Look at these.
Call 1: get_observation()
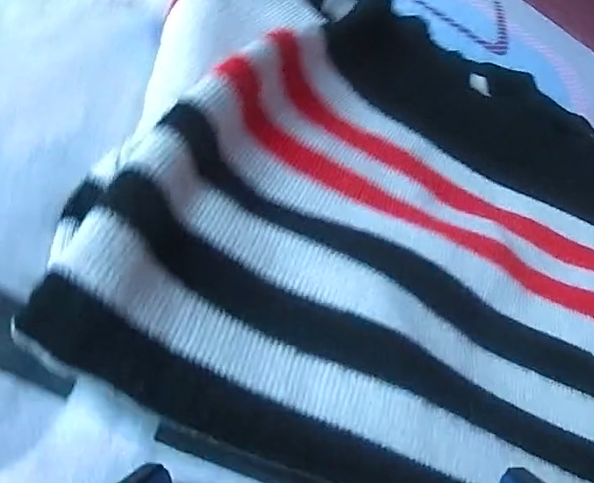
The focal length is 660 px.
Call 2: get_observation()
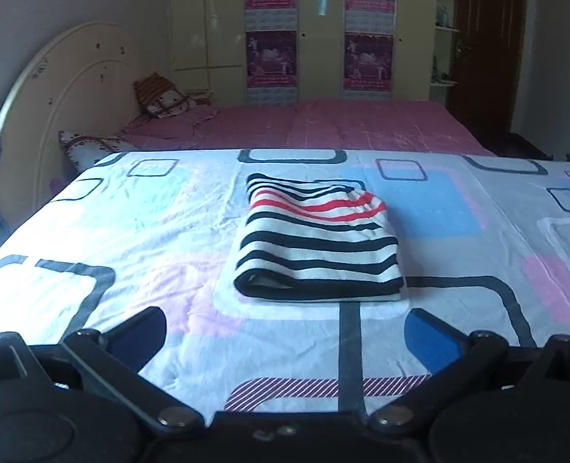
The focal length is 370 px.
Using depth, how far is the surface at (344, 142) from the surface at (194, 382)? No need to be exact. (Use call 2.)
Roughly 143 centimeters
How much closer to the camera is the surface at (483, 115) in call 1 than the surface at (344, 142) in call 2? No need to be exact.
131 centimeters
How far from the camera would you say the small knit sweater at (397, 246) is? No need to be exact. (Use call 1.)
Roughly 21 centimeters
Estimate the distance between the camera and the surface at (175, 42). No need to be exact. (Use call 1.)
Roughly 23 centimeters
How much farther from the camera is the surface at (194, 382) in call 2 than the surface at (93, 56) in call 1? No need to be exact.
15 centimeters
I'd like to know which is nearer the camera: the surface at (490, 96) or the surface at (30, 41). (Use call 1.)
The surface at (30, 41)
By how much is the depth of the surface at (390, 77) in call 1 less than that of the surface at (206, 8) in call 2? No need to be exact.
217 centimeters
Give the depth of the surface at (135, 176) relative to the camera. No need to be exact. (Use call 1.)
Roughly 17 centimeters
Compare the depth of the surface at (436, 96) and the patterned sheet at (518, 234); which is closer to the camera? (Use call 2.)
The patterned sheet at (518, 234)
